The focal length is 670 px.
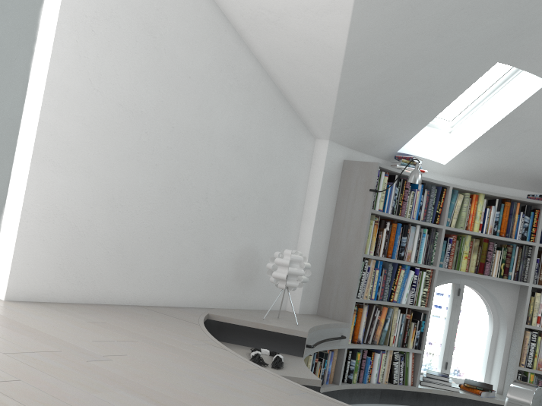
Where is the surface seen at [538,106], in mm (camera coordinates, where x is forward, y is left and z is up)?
(5738, -2256, 813)

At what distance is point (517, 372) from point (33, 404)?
5289mm

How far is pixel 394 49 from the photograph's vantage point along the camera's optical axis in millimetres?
4663

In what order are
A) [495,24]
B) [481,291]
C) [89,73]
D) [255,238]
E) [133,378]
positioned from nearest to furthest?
[133,378] → [89,73] → [495,24] → [255,238] → [481,291]

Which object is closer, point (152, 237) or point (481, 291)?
point (152, 237)

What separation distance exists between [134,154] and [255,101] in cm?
121

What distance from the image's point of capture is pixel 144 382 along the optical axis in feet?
7.85

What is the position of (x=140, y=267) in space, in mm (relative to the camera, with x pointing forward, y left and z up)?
(4343, 847, -419)

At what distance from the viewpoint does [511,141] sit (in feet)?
20.1

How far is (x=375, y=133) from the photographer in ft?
19.0

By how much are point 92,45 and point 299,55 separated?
152 cm

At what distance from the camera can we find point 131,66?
412cm

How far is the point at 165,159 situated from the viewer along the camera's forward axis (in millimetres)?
4414

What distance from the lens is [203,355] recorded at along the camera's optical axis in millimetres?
3091

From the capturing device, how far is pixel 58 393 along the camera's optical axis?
81.6 inches

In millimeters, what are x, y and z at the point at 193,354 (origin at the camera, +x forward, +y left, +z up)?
(3068, 355, -697)

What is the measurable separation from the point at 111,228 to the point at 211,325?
101 centimetres

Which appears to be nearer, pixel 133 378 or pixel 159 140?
pixel 133 378

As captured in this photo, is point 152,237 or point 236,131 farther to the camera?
point 236,131

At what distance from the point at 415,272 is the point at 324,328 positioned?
129 centimetres

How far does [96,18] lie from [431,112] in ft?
9.77

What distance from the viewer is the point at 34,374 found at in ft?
7.35

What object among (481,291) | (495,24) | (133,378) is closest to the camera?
(133,378)
